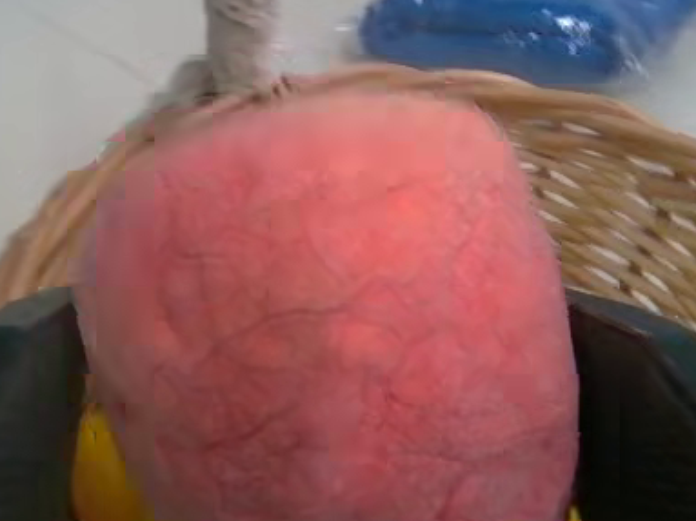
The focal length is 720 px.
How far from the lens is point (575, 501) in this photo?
0.280 feet

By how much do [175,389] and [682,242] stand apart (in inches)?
6.72

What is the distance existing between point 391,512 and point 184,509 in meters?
0.02

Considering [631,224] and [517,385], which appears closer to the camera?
[517,385]

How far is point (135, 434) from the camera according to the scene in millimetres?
73

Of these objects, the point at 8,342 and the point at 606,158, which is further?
the point at 606,158

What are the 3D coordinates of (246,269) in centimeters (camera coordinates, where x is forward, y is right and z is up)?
(6.9, -1.0, -0.1)

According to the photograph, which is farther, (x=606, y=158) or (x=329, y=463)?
(x=606, y=158)

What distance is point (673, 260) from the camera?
0.20 metres

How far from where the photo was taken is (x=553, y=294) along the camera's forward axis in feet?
0.27

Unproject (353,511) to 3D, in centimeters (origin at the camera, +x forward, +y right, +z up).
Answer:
(6.7, 0.0, -2.3)

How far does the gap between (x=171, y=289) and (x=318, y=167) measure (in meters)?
0.02

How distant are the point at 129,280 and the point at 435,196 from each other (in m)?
0.03

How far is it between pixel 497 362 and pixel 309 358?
0.02m

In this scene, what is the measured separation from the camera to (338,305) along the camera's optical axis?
0.07 m

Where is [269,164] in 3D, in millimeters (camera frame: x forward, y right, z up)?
(71, -8, 10)

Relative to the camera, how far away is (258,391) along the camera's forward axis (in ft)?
0.22

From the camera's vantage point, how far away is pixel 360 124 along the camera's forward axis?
76 millimetres

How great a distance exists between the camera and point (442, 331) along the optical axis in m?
0.07

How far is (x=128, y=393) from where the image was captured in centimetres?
7.2

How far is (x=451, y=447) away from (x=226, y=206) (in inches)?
1.25
